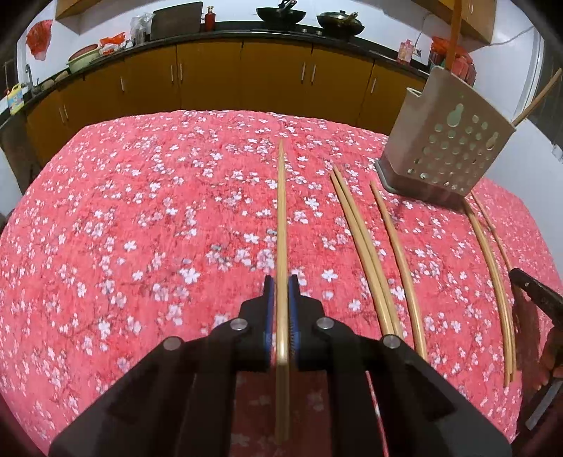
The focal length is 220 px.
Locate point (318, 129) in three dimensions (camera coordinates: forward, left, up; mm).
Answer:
(268, -51, 136)

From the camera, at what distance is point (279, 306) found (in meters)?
0.112

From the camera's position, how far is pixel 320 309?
0.295 feet

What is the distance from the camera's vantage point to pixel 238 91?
1.041 metres

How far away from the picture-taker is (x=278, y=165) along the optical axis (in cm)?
20.4

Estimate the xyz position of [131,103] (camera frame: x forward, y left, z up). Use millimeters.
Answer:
(965, 965, 813)

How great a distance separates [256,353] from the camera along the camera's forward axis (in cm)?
6.6

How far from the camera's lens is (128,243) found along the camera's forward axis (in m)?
0.130

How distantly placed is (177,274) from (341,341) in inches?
4.11

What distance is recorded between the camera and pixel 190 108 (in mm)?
1089

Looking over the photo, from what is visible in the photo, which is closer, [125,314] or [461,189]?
[125,314]

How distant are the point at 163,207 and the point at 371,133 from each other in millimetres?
303

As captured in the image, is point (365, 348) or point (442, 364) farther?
point (442, 364)

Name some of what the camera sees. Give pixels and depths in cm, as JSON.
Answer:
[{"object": "perforated beige utensil holder", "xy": [446, 148], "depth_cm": 15.2}, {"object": "wooden chopstick", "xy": [282, 211], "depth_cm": 16.2}, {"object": "red floral tablecloth", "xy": [140, 228], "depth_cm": 14.0}]

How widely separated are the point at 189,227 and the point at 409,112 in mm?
218

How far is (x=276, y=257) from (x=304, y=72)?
122.5 cm

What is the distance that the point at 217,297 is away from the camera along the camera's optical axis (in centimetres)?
11.9

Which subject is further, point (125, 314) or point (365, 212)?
point (365, 212)
